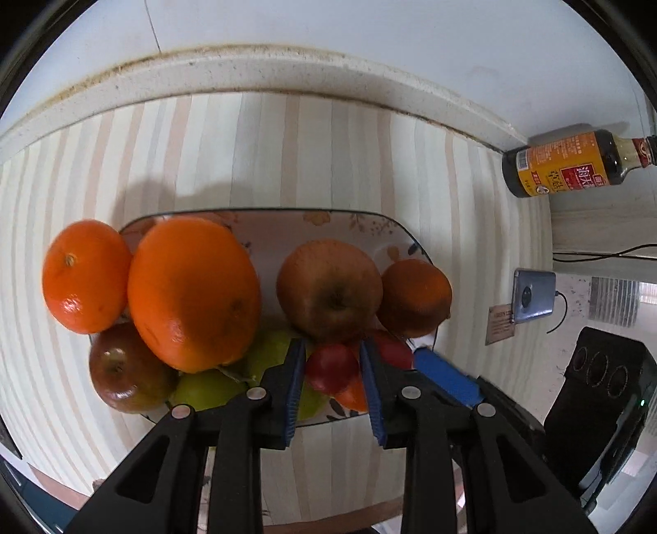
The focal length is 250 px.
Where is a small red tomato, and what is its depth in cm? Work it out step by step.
Pixel: (331, 366)
Edges: (313, 351), (348, 385)
Size in pixels = sqrt((348 - 313)^2 + (385 - 351)^2) = 49 px
Actual size: about 2.5 cm
Depth = focal length * actual size / size in pixels = 250 * 2.5 / 49 = 12.8 cm
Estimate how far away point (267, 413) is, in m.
0.070
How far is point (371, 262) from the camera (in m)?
0.141
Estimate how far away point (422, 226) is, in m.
0.217
